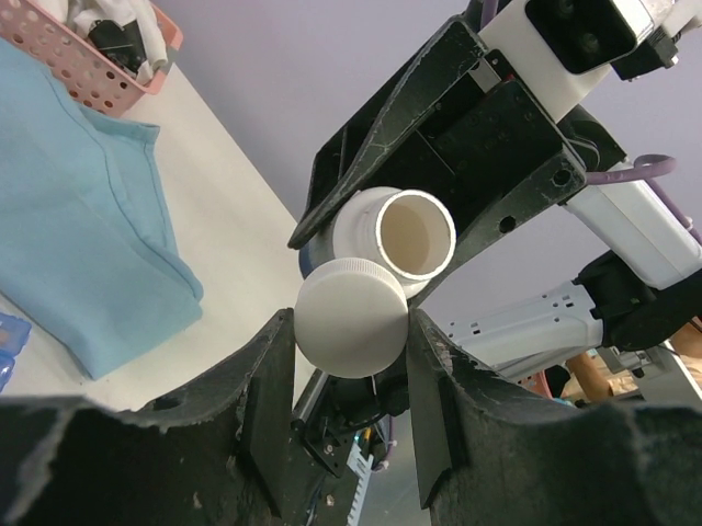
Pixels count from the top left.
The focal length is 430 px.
Can I get the width of the white cap located at (352, 318)?
About 3.6 centimetres
